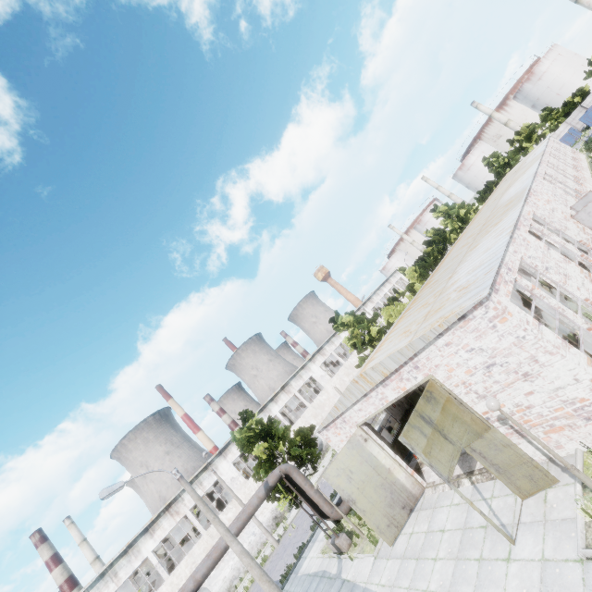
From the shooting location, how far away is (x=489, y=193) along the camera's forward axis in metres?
74.8

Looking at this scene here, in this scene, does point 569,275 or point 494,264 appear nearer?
point 494,264

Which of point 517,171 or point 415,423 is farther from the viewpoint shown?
point 517,171

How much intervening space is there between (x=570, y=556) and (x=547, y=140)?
4426 cm

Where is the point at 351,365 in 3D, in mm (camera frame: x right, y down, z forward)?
(8809, 11178, 47375)

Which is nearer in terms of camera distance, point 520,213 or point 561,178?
point 520,213

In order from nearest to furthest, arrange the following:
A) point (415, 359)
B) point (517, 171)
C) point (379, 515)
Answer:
point (415, 359) < point (379, 515) < point (517, 171)

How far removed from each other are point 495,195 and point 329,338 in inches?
1177

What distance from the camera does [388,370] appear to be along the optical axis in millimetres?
11273

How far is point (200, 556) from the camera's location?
91.4ft

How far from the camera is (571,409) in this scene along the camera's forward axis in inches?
320

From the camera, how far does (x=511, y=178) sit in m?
31.1

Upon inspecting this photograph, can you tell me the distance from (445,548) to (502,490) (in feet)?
9.20

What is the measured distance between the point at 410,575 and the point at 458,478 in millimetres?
3884

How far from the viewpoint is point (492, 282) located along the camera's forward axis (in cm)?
832

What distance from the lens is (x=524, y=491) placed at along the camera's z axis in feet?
28.5

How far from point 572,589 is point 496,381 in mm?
4590

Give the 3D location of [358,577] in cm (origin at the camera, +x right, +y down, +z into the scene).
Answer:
(274, 1237, 1300)

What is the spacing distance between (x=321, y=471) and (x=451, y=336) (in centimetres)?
3042

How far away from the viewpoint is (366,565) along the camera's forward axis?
13055mm

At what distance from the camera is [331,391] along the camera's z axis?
43.3 metres

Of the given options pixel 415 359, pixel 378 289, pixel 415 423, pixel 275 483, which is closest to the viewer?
pixel 415 423

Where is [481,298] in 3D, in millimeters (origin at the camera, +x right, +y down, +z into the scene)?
(5017, 63, 8008)
